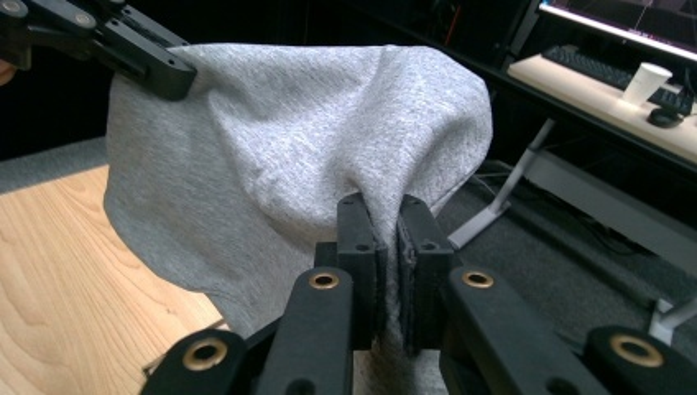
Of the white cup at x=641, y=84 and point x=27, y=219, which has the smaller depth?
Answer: Point x=27, y=219
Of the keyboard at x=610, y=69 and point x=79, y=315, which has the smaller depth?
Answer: Point x=79, y=315
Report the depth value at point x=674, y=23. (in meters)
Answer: Approximately 1.070 m
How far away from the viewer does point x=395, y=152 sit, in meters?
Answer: Approximately 0.110 m
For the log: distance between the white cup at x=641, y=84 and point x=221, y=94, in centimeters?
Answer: Approximately 119.5 cm
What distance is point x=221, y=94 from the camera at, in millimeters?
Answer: Approximately 179 mm
